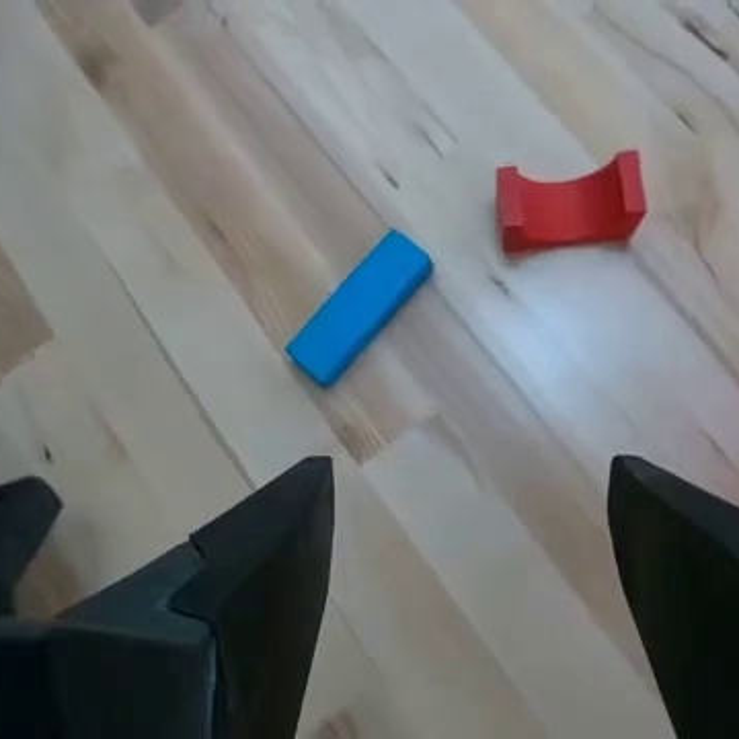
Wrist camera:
[request] Sideways bump of the red arch-shaped block at 569,202 with the gripper: trailing edge is right or left, camera view?
[reply] left
[request] Should I tell a person facing the camera to turn to their right from the red arch-shaped block at 569,202 to find the loose blue block at 360,302?
[reply] yes
